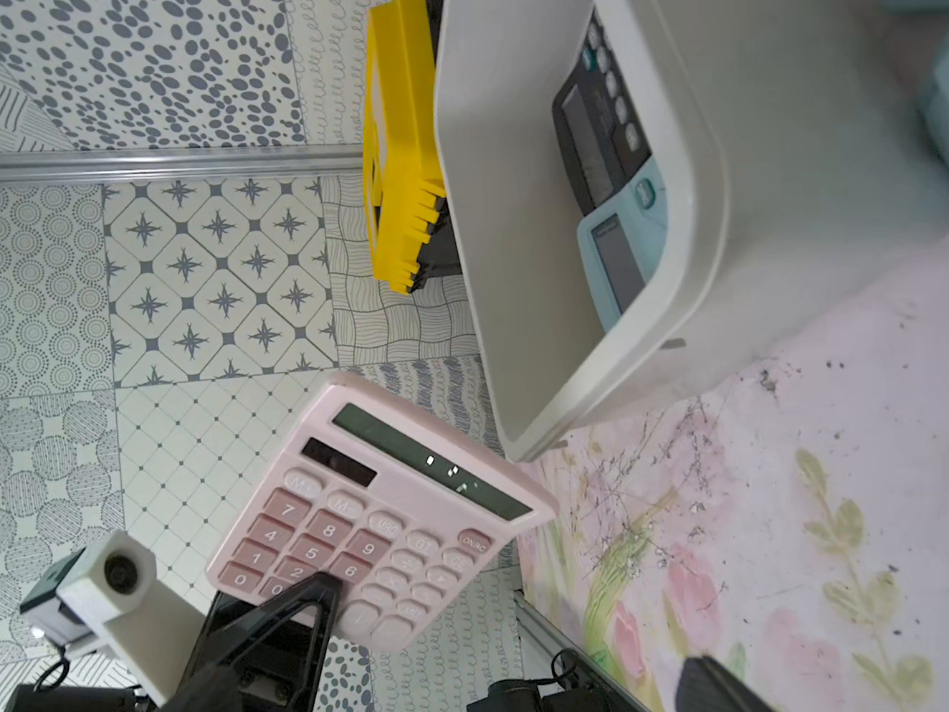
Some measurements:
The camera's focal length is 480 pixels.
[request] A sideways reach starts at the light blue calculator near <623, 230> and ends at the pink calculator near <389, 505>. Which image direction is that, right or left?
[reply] Left.
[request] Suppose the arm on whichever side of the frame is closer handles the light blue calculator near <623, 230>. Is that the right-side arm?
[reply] Yes.
